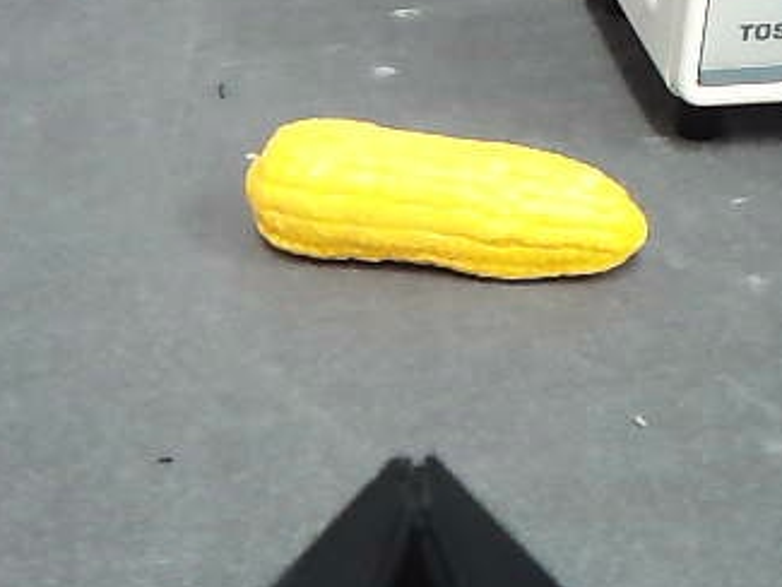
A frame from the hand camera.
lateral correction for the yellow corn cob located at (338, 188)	left
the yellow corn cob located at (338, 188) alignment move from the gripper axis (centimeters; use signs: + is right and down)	(-2.5, 2.8)
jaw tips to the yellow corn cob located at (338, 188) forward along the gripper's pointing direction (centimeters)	23.8
